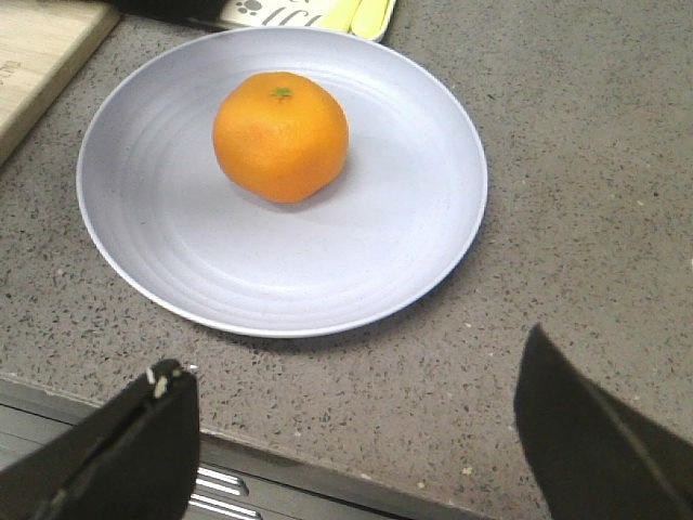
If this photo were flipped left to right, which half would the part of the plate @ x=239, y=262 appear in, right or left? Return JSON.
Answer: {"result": "right"}
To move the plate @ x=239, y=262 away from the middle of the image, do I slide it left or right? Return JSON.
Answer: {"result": "left"}
